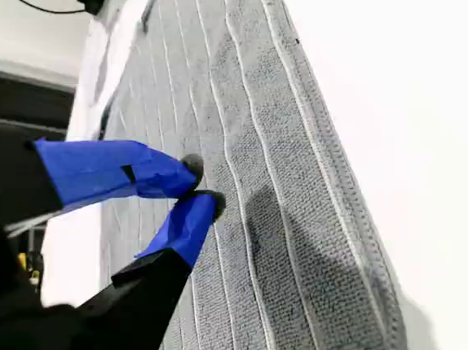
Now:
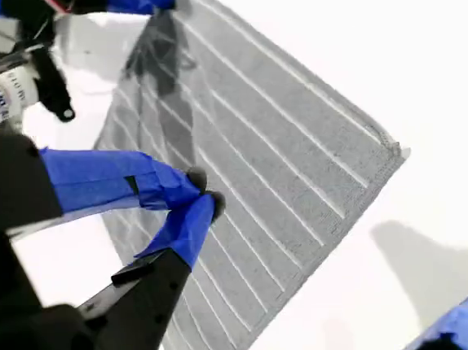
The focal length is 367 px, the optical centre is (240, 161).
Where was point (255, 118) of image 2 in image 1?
[219, 77]
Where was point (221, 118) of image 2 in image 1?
[191, 78]
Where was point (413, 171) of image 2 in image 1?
[383, 168]
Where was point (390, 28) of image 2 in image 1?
out of view
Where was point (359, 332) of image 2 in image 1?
out of view
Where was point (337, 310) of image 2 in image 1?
out of view
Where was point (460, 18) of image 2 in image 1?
out of view
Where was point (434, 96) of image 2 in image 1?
[442, 23]
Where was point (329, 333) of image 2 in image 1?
out of view
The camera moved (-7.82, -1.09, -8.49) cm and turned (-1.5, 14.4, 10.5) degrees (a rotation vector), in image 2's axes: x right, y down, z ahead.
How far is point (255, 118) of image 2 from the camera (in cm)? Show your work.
In image 1: (219, 77)
Lens distortion: small
With the camera's turn undone = (219, 77) rotated by (1.5, -14.4, -10.5) degrees = (106, 76)
Parallax in x = 106 - 255 = -149 px
Pixels from centre = 106 - 240 = -134 px
Depth = (focal length * move right - pixels from centre * move ahead) / parallax = (367 * (-7.82) - (-134) * (-8.49)) / (-149) = (-2869.94 - 1137.66) / (-149) = -4007.6 / (-149) = 26.9 cm
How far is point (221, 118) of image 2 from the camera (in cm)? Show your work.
In image 1: (191, 78)
Lens distortion: small
With the camera's turn undone = (191, 78) rotated by (1.5, -14.4, -10.5) degrees = (75, 81)
Parallax in x = 75 - 221 = -146 px
Pixels from centre = 75 - 240 = -165 px
Depth = (focal length * move right - pixels from centre * move ahead) / parallax = (367 * (-7.82) - (-165) * (-8.49)) / (-146) = (-2869.94 - 1400.85) / (-146) = -4270.79 / (-146) = 29.3 cm
